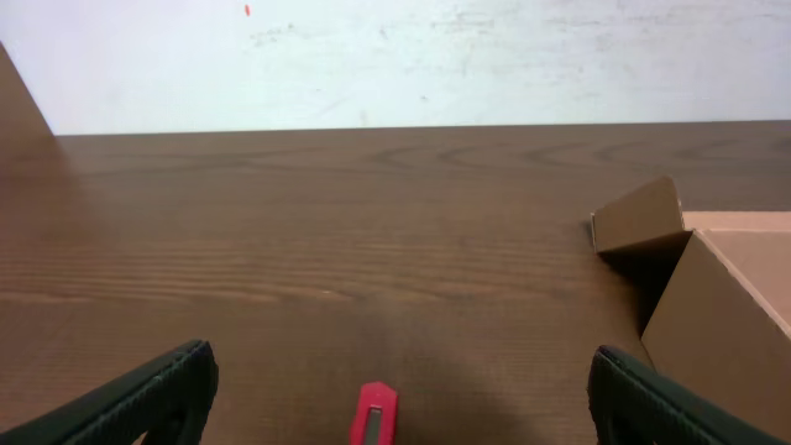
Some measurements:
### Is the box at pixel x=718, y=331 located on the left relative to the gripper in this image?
no

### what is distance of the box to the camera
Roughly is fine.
8 inches

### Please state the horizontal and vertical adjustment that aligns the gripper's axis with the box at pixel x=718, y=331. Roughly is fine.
7 inches to the right and 3 inches down

